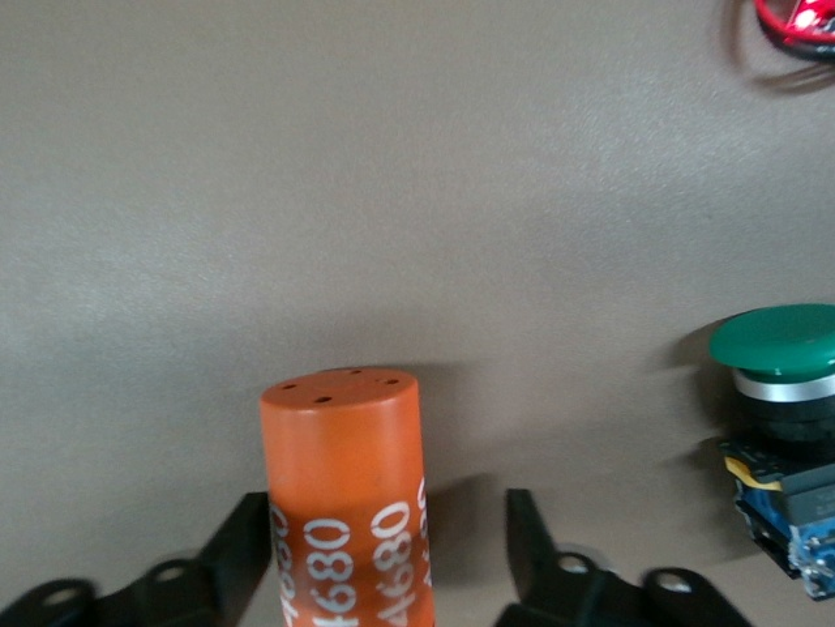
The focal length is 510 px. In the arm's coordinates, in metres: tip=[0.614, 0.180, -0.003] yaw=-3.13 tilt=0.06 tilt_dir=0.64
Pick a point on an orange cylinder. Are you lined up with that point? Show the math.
Orange cylinder: pixel (345, 489)
Where the gripper would land: (389, 510)
Error right in the image ≈ -0.007 m
Error up in the image ≈ 0.024 m
Image right, in the arm's axes = (cos(yaw), sin(yaw)) = (cos(-3.13), sin(-3.13)) = (-1.000, -0.012)
Image up, in the arm's axes = (-sin(yaw), cos(yaw)) = (0.012, -1.000)
Move = error right · image right + error up · image up = -0.007 · (-1.000, -0.012) + 0.024 · (0.012, -1.000) = (0.007, -0.024) m
Target = tip + move = (0.614, 0.180) + (0.007, -0.024) = (0.621, 0.156) m
Distance to move = √(0.007² + (-0.024)²) = 0.025 m
Lined up (within 0.02 m)? 0.025 ≥ 0.02, so no
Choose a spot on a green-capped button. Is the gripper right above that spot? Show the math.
Green-capped button: pixel (780, 426)
Where the gripper would land: (389, 510)
Error right in the image ≈ 0.115 m
Error up in the image ≈ 0.032 m
Image right, in the arm's axes = (cos(yaw), sin(yaw)) = (cos(-3.13), sin(-3.13)) = (-1.000, -0.012)
Image up, in the arm's axes = (-sin(yaw), cos(yaw)) = (0.012, -1.000)
Move = error right · image right + error up · image up = 0.115 · (-1.000, -0.012) + 0.032 · (0.012, -1.000) = (-0.115, -0.033) m
Target = tip + move = (0.614, 0.180) + (-0.115, -0.033) = (0.499, 0.147) m
Distance to move = √((-0.115)² + (-0.033)²) = 0.120 m
Lined up (within 0.02 m)? 0.120 ≥ 0.02, so no
